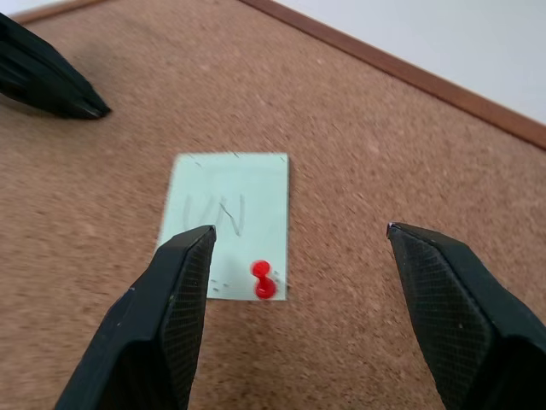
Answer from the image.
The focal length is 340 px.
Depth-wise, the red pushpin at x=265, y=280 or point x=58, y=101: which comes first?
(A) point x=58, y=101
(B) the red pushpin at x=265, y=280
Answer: B
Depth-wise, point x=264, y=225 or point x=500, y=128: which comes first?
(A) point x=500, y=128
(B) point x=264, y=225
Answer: B
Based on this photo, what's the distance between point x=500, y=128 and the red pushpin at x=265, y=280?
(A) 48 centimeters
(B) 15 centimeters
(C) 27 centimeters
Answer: B
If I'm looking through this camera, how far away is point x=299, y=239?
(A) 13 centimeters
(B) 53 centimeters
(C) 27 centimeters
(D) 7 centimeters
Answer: A
